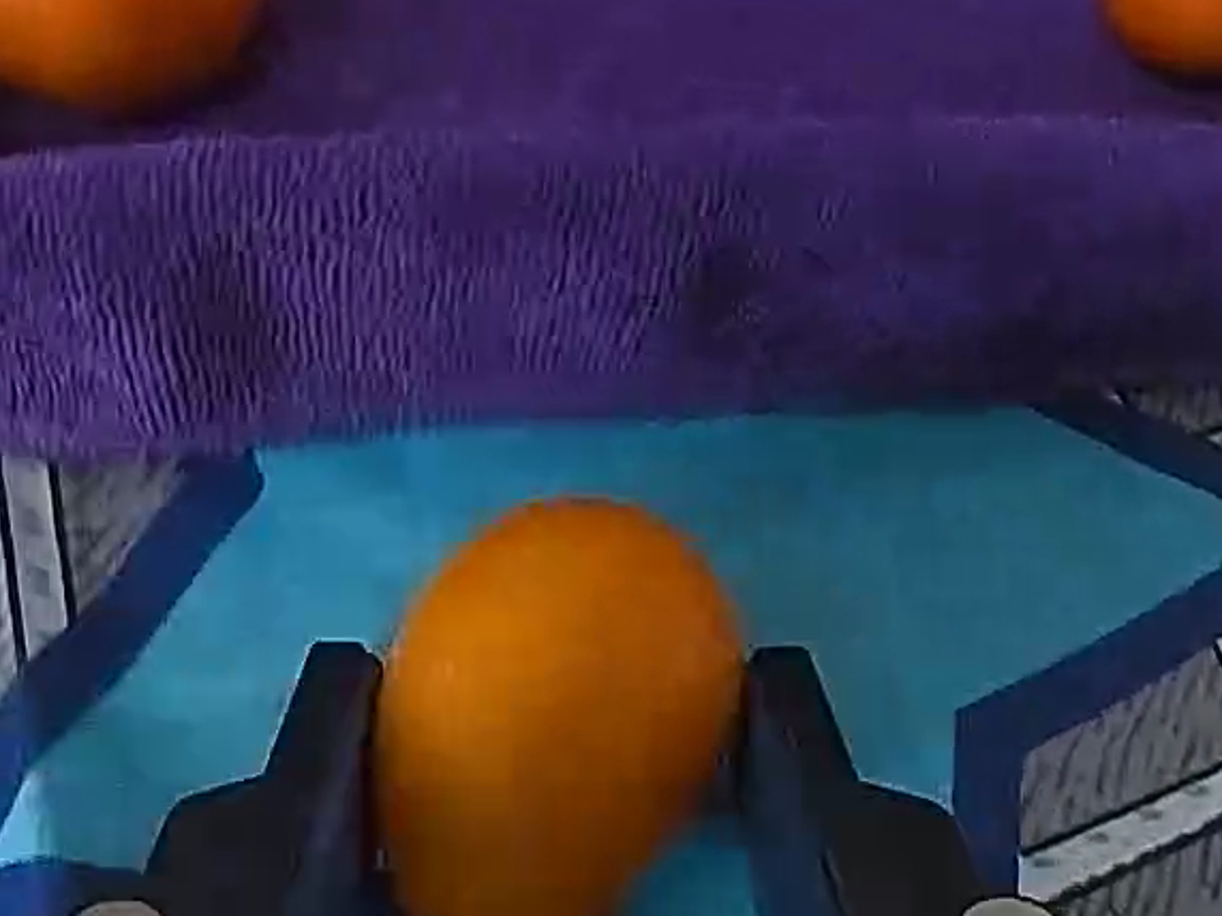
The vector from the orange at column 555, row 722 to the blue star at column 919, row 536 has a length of 5.9 centimetres.
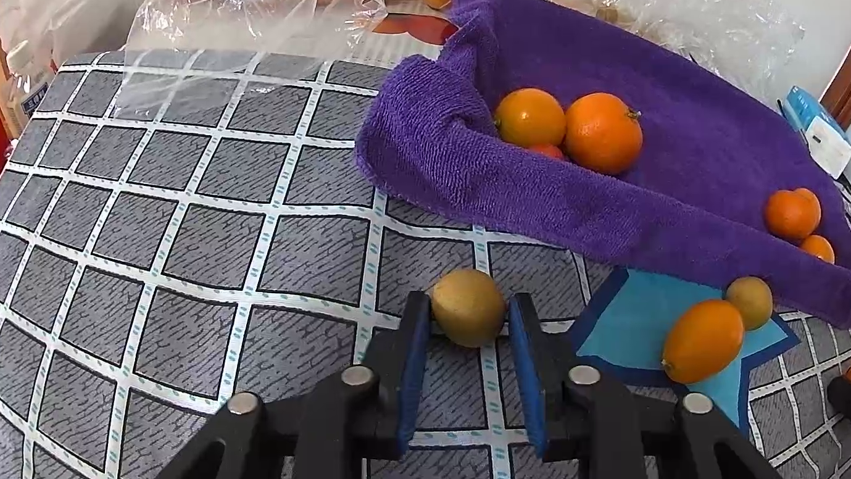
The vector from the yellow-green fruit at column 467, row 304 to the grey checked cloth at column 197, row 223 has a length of 10.8 centimetres.
